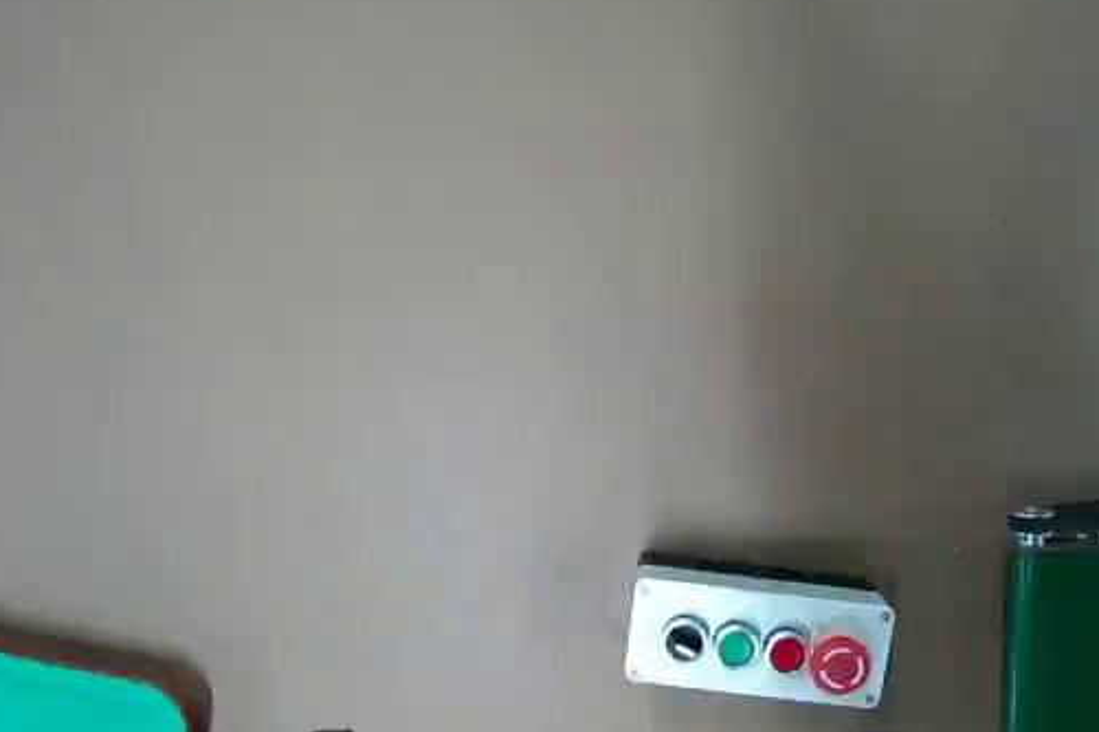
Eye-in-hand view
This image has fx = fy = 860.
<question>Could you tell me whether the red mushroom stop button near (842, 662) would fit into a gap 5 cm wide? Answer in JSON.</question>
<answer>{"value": true}</answer>
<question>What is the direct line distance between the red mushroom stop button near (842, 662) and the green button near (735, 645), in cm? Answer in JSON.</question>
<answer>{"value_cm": 6.9}</answer>
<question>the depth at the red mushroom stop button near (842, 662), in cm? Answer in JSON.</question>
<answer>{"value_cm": 53.9}</answer>
